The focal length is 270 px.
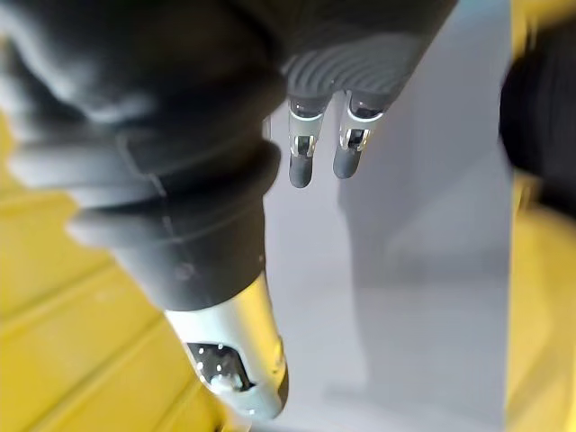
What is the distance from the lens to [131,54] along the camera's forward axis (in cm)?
7.2

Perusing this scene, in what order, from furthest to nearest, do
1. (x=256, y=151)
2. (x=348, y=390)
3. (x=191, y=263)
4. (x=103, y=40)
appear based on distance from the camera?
(x=348, y=390)
(x=191, y=263)
(x=256, y=151)
(x=103, y=40)

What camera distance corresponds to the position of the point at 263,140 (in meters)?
0.107

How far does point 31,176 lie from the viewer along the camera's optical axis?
0.099 metres

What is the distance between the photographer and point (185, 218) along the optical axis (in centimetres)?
10.5

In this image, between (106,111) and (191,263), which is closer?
(106,111)

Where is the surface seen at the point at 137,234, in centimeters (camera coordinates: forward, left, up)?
(10.9, 5.7, -0.3)

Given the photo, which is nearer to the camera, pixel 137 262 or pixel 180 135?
pixel 180 135

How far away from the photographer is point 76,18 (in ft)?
0.259

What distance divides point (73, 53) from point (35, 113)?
0.029 m

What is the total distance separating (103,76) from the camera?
73 mm

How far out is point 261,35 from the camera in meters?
0.088

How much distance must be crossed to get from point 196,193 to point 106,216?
0.130 feet

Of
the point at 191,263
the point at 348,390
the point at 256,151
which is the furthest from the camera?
the point at 348,390

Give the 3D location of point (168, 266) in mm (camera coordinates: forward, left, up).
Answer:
(134, 55, -20)

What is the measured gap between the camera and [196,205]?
0.338ft

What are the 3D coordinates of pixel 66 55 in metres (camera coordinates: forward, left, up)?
(0.070, 0.055, 0.044)

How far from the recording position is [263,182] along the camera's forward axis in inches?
4.35

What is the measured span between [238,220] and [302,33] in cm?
7.5

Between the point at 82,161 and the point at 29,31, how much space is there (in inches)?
1.43

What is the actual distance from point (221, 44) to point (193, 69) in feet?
0.037

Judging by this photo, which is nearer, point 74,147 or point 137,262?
point 74,147
